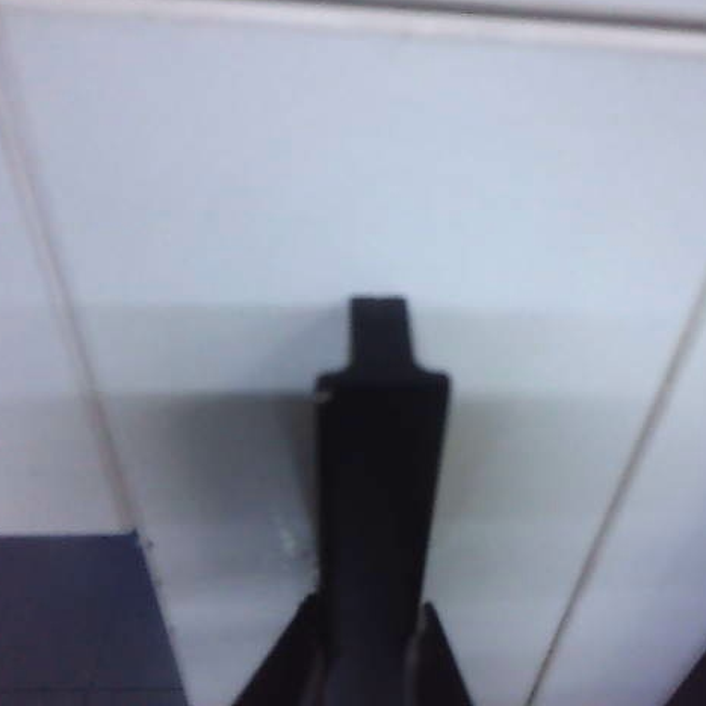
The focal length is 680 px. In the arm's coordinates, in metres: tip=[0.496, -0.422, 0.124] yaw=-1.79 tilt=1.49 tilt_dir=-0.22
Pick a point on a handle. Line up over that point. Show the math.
Handle: pixel (378, 481)
Where the gripper would land: (358, 619)
Gap right in the picture ≈ 0.002 m
Gap up in the picture ≈ 0.000 m
Picture right, in the arm's axes = (cos(yaw), sin(yaw)) = (cos(-1.79), sin(-1.79)) = (-0.217, -0.976)
Picture up, in the arm's axes = (-sin(yaw), cos(yaw)) = (0.976, -0.217)
Move = gap right · picture right + gap up · picture up = 0.002 · (-0.217, -0.976) + 0.000 · (0.976, -0.217) = (0.000, -0.002) m
Goal = tip + move = (0.496, -0.422) + (0.000, -0.002) = (0.496, -0.424) m
Distance to move = √(0.000² + (-0.002)²) = 0.002 m
Lined up to begin with (within 0.02 m)? 0.002 < 0.02, so yes
